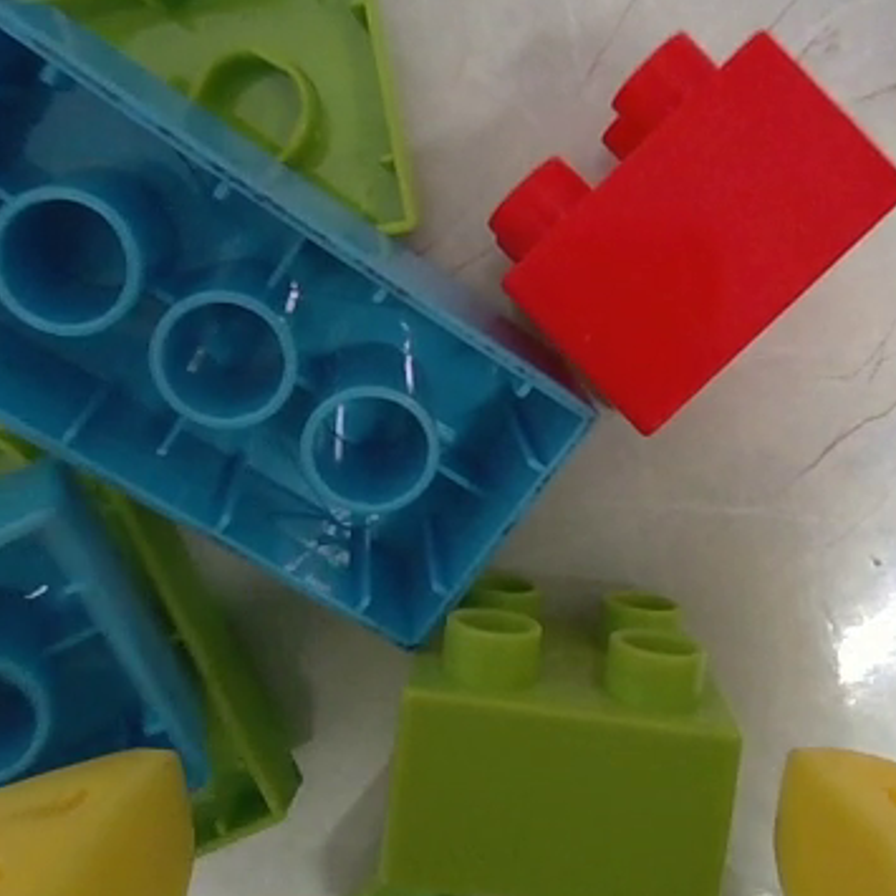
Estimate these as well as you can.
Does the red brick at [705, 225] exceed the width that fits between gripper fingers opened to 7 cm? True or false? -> False.
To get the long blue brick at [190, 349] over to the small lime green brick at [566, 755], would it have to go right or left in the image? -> Right.
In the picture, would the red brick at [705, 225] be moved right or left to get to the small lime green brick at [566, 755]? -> Left.
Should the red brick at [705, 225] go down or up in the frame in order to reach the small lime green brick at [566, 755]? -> Down.
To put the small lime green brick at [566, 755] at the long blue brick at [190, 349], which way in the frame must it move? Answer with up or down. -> Up.
